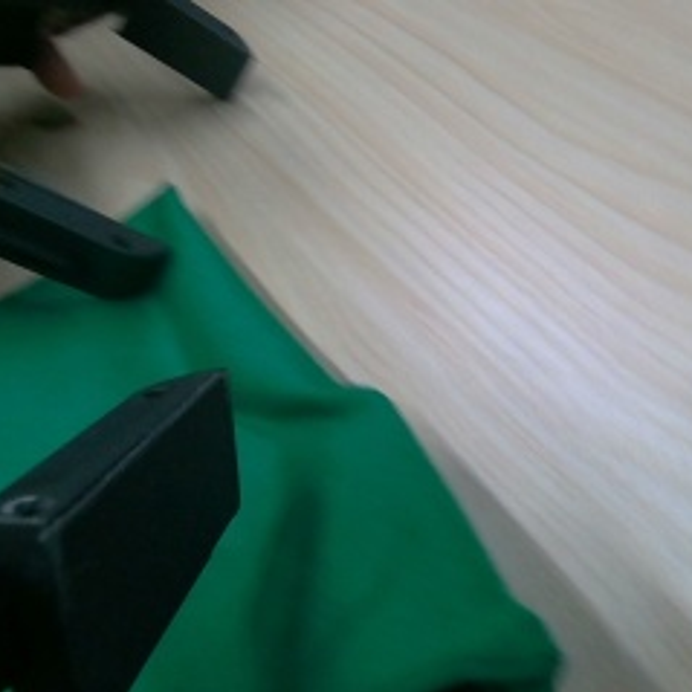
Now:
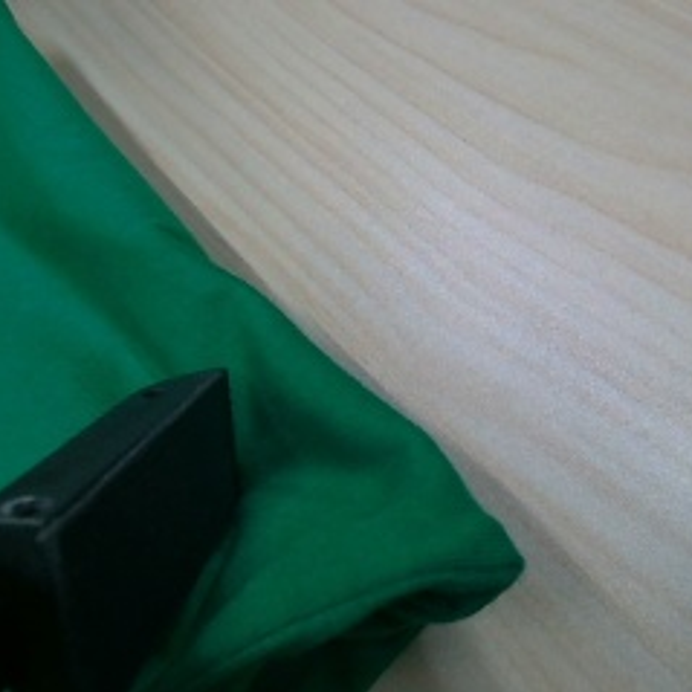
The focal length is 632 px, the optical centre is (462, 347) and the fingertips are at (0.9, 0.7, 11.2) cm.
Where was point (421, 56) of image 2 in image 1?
[573, 181]
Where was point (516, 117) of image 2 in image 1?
[657, 235]
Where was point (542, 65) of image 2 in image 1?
[673, 192]
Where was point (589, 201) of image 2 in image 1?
out of view
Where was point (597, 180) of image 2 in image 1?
out of view
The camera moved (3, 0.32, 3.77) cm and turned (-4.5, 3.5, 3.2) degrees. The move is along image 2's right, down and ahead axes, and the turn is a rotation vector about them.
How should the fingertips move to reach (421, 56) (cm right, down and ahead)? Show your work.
Match in image 1: (573, 181)
Lens distortion: small
With the camera's turn undone = (573, 181) rotated by (4.5, -3.5, -3.2) degrees = (525, 123)
Parallax in x = 525 - 421 = 104 px
Pixels from centre = 525 - 462 = 63 px
Depth = (focal length * move right - pixels from centre * move ahead) / parallax = (632 * 3 - 63 * 3.77) / 104 = (1896 - 237.51) / 104 = 1658.49 / 104 = 15.9 cm
Right of the camera = (x - centre x) * depth / focal length = (421 - 462) * 15.9 / 632 = -1.0 cm
Down from the camera = (y - centre y) * depth / focal length = (56 - 347) * 15.9 / 632 = -7.3 cm
Offset = (right, down, depth) - fingertips = (-1.0, -7.3, 15.9) - (0.9, 0.7, 11.2) = (-1.9, -8.0, 4.7) cm
Between the fingers? no
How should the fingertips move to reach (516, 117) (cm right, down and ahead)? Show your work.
Match in image 1: (657, 235)
Lens distortion: small
With the camera's turn undone = (657, 235) rotated by (4.5, -3.5, -3.2) degrees = (611, 176)
Parallax in x = 611 - 516 = 95 px
Pixels from centre = 611 - 462 = 149 px
Depth = (focal length * move right - pixels from centre * move ahead) / parallax = (632 * 3 - 149 * 3.77) / 95 = (1896 - 561.73) / 95 = 1334.27 / 95 = 14.0 cm
Right of the camera = (x - centre x) * depth / focal length = (516 - 462) * 14.0 / 632 = 1.2 cm
Down from the camera = (y - centre y) * depth / focal length = (117 - 347) * 14.0 / 632 = -5.1 cm
Offset = (right, down, depth) - fingertips = (1.2, -5.1, 14.0) - (0.9, 0.7, 11.2) = (0.3, -5.8, 2.8) cm
Between the fingers? no
